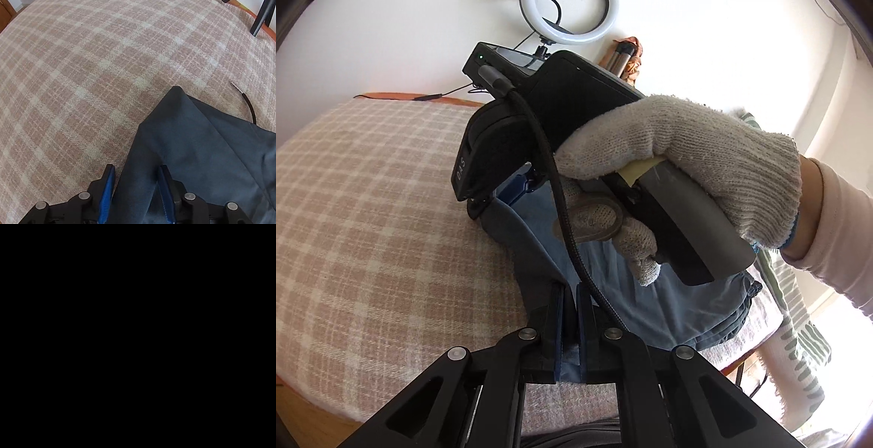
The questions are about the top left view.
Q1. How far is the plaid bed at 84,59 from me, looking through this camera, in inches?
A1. 6

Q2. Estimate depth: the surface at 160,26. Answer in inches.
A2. 7

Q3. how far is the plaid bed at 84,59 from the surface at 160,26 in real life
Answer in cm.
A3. 10

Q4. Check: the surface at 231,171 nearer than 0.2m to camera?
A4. yes

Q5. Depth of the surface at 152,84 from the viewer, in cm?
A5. 14

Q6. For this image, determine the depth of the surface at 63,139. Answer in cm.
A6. 13

